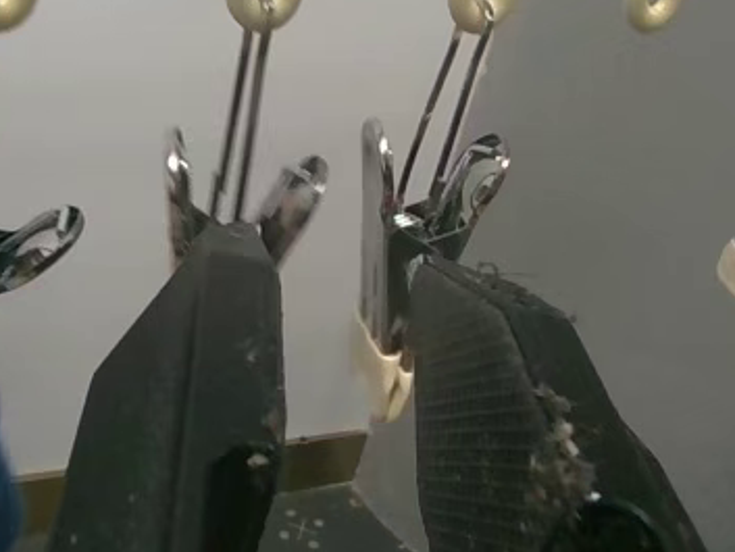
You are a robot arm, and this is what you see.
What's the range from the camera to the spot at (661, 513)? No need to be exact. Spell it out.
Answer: Seven centimetres.
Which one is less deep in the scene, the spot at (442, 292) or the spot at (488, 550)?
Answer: The spot at (488, 550).
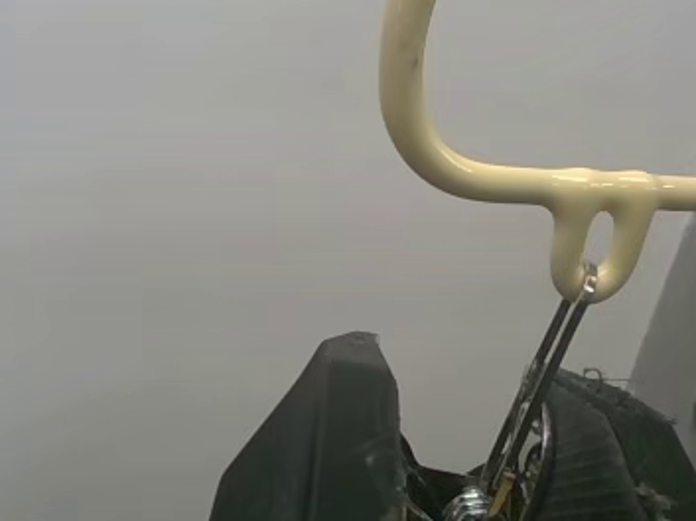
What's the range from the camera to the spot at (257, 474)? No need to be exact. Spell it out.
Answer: Seven centimetres.
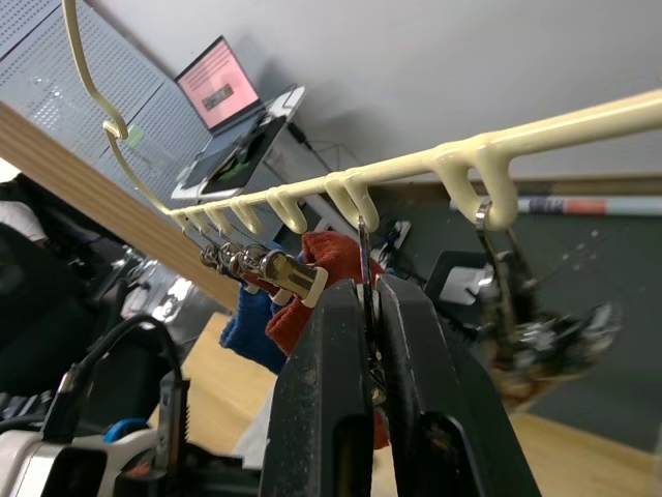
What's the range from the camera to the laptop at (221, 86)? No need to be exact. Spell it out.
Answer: One hundred thirty-one centimetres.
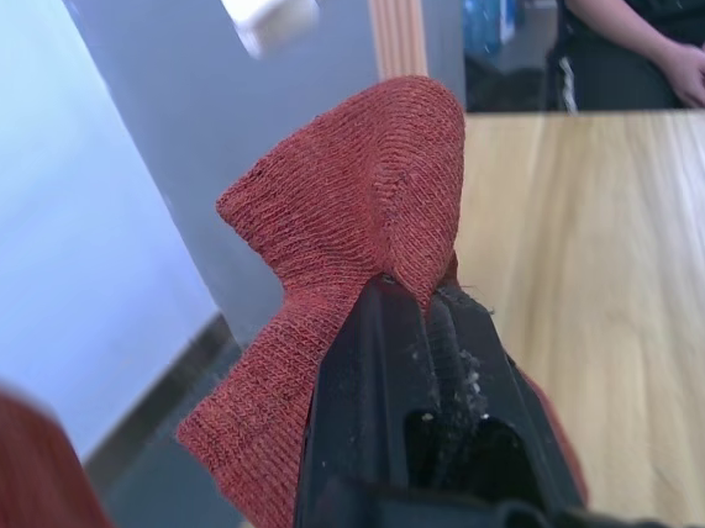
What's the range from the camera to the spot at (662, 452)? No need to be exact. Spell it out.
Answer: Twenty-two centimetres.
